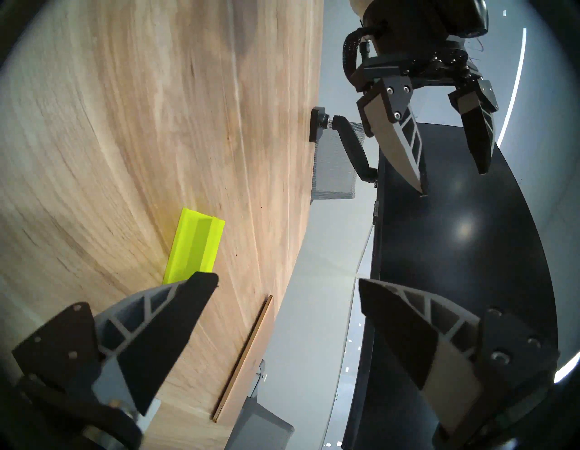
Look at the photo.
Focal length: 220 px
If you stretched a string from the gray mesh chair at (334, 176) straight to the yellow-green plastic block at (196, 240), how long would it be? 1151 millimeters
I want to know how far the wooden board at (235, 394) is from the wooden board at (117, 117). 539 millimeters
